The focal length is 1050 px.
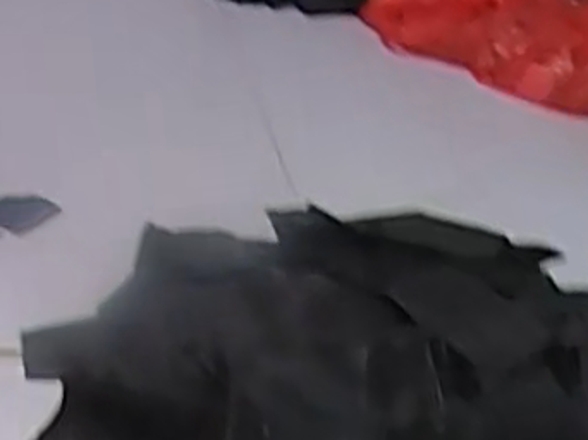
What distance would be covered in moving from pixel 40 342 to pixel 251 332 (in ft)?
0.46

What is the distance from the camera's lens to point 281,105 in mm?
1403

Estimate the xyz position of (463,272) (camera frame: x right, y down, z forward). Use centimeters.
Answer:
(10.6, 3.4, 68.5)

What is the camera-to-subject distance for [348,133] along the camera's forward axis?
135.5cm

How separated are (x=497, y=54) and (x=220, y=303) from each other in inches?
27.99

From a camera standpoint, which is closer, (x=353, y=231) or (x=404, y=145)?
(x=353, y=231)

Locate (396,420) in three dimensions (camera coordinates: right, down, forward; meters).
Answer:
(0.053, 0.106, 0.563)

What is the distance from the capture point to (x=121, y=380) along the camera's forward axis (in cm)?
59.5

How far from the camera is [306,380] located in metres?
0.55

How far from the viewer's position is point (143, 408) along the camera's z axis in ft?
1.86

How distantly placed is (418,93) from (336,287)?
2.394 feet

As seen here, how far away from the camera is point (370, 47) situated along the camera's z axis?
1.37 meters

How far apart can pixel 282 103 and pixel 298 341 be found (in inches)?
34.33

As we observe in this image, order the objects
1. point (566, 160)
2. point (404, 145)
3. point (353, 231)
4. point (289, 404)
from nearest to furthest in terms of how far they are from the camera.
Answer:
point (289, 404) < point (353, 231) < point (566, 160) < point (404, 145)

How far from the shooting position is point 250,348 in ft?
1.92

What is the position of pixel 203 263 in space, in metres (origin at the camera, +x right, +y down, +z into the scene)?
(-0.061, 0.030, 0.709)

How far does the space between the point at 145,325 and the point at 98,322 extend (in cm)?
3.7

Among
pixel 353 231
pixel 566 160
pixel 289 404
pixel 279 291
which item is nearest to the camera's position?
pixel 289 404

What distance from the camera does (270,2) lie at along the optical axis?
55.31 inches

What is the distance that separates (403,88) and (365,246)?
65.2 cm

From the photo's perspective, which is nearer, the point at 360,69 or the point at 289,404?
the point at 289,404

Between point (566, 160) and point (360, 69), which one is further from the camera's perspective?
point (360, 69)

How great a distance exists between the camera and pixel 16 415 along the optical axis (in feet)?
1.90
